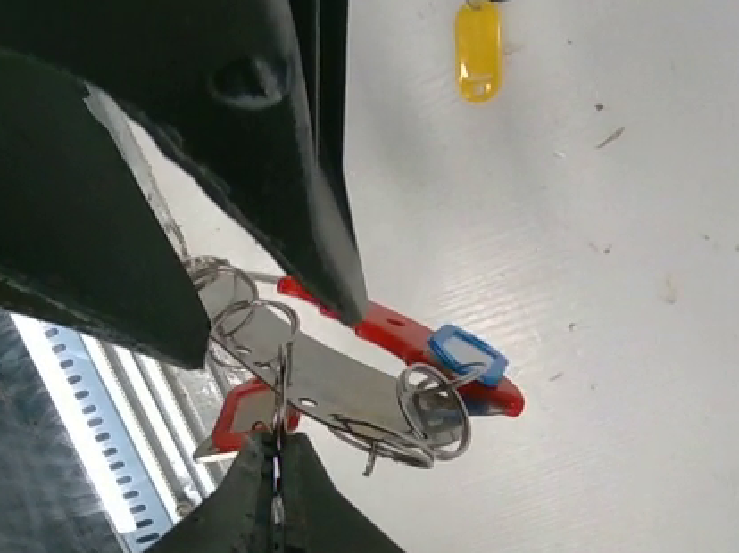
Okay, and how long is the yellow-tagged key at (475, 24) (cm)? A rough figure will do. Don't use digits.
five centimetres
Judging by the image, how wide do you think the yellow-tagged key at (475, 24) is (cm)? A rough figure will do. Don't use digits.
two centimetres
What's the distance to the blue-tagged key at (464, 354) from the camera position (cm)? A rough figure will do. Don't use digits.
eighteen centimetres
